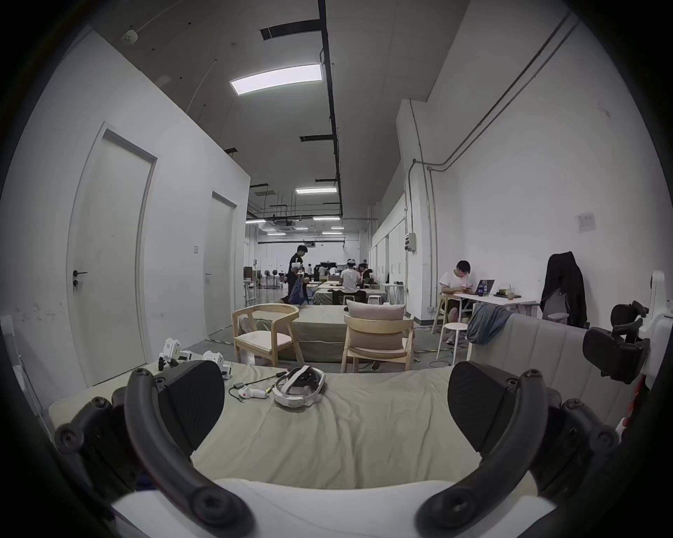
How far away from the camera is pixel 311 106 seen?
155.92 inches

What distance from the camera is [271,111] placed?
156.71 inches

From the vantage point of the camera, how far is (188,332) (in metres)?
2.103

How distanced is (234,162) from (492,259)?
4.592 m

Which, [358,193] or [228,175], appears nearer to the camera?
[228,175]

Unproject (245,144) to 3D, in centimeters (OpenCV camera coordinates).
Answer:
(-300.5, -415.1, 529.7)

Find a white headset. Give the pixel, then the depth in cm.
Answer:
[299,387], 77.8 cm

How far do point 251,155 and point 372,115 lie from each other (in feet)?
14.389

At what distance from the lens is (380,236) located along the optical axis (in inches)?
295.30

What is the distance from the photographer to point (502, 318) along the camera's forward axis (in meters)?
0.733

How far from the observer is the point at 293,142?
18.174 ft

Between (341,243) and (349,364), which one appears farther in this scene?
(341,243)

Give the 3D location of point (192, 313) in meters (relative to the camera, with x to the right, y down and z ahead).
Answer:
(-1.980, 0.599, 2.234)

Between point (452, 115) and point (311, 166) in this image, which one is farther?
point (311, 166)

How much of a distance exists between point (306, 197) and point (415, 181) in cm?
577.4

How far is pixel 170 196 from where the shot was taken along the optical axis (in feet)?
5.682

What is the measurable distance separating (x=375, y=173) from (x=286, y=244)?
15.442 feet

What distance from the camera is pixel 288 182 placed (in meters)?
8.467
